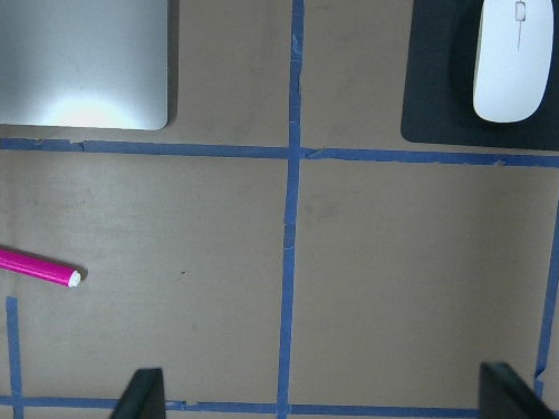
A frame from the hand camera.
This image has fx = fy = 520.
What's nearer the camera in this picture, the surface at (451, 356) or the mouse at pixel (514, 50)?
the mouse at pixel (514, 50)
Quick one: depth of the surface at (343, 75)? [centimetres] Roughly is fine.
about 43 cm
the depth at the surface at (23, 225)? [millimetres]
about 453 mm
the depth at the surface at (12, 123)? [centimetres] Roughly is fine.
about 43 cm
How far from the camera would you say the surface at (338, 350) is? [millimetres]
about 478 mm
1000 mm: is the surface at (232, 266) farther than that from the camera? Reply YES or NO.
NO
